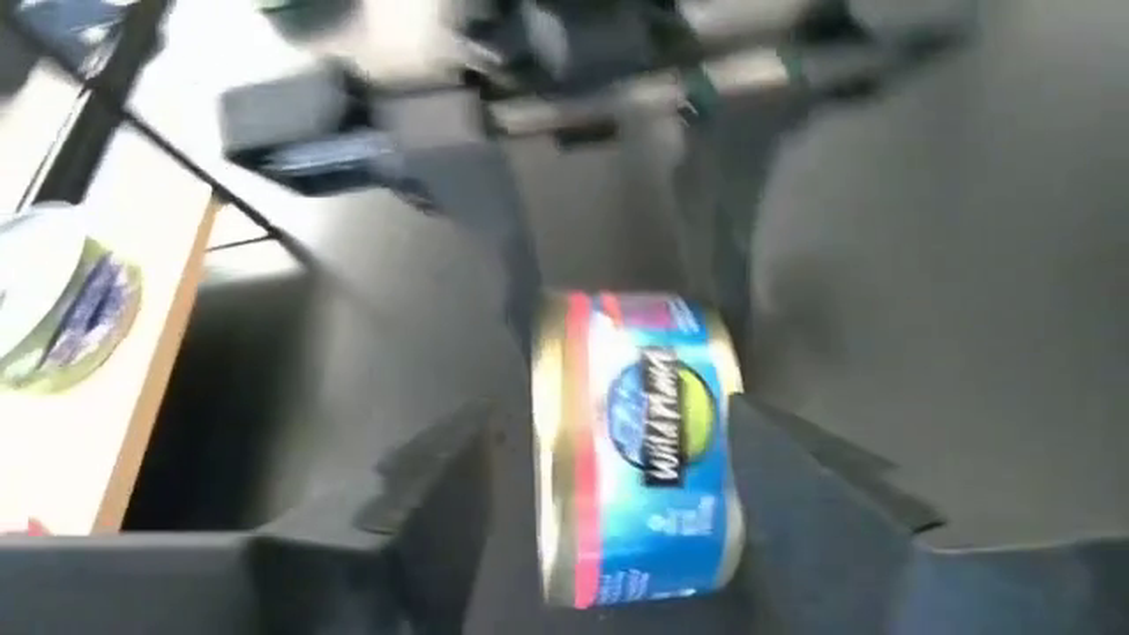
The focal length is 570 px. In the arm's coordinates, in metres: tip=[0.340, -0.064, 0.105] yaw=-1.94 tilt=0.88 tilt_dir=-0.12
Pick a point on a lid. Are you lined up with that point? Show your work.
Lid: at (44, 231)
Going straight down, the gripper lands at: (641, 451)
Error right in the picture ≈ -0.272 m
Error up in the picture ≈ 0.125 m
Picture right, in the arm's axes = (cos(yaw), sin(yaw)) = (cos(-1.94), sin(-1.94)) = (-0.361, -0.933)
Picture up, in the arm's axes = (-sin(yaw), cos(yaw)) = (0.933, -0.361)
Move = error right × picture right + error up × picture up = -0.272 × (-0.361, -0.933) + 0.125 × (0.933, -0.361) = (0.215, 0.209) m
Goal = tip + move = (0.340, -0.064) + (0.215, 0.209) = (0.555, 0.145) m
Length of the move = √(0.215² + 0.209²) = 0.300 m
Lined up (within 0.02 m)? 0.300 ≥ 0.02, so no
